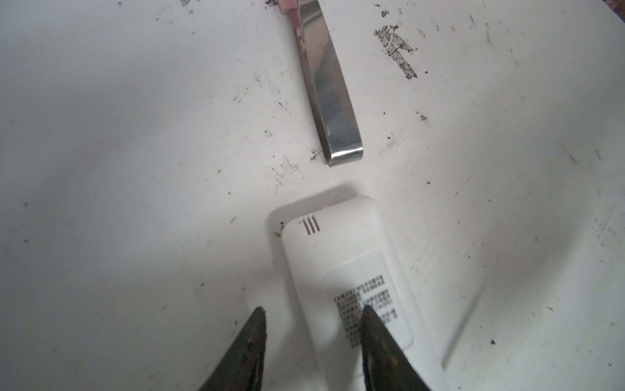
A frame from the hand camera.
Q: Is the claw right of the metal blade? Reply YES or NO.
A: NO
Q: Hey, if I want the gripper to keep clear of the white remote, should it head down or up in the picture?
A: down
Q: gripper needs to line up with the white remote — move left or right?
A: right
Q: Would advancing the gripper 3 centimetres along its pointing direction leave the fingertips short of the point level with the metal blade? Reply YES or NO.
A: YES
